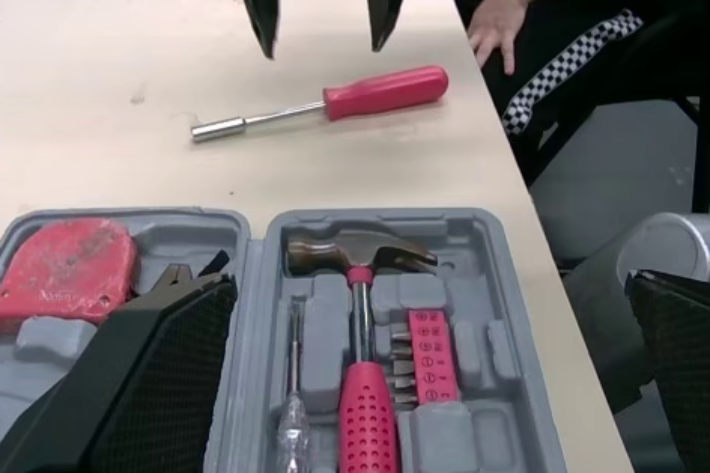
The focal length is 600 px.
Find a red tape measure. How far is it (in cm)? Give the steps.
Position in the image: (57, 271)
Edge pixels: (1, 279), (136, 265)
Size in pixels = √((136 - 1)² + (279 - 265)²) = 136 px
Real size ≈ 5.8 cm
Distance from the camera = focal length × real size / size in pixels = 600 × 5.8 / 136 = 25.6 cm
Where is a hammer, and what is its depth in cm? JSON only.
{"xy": [360, 377], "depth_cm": 23.9}
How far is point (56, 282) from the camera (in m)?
0.267
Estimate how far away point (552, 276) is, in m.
0.307
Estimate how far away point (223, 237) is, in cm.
30.2
